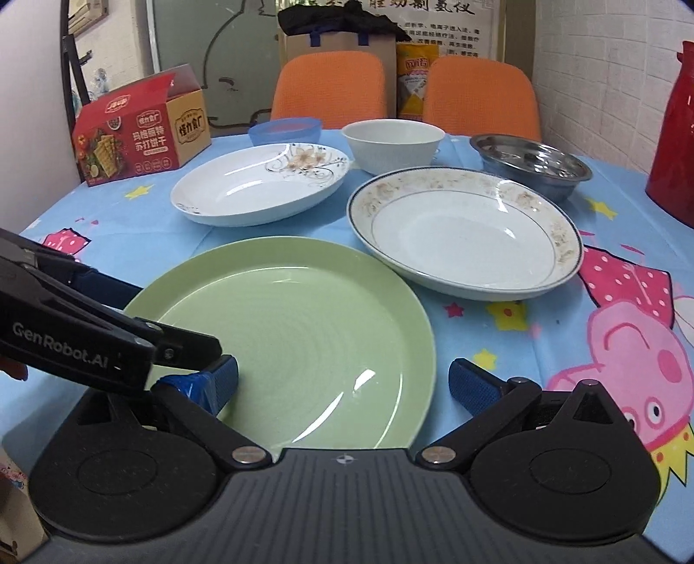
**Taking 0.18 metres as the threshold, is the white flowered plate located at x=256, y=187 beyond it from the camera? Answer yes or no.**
yes

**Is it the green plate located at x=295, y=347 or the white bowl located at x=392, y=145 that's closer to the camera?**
the green plate

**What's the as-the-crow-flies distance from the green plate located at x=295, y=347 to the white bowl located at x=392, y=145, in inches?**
8.5 inches

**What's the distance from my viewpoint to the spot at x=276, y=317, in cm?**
18.5 centimetres

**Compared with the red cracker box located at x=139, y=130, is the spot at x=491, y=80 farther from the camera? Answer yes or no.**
yes

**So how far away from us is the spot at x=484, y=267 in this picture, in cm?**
21.1 centimetres

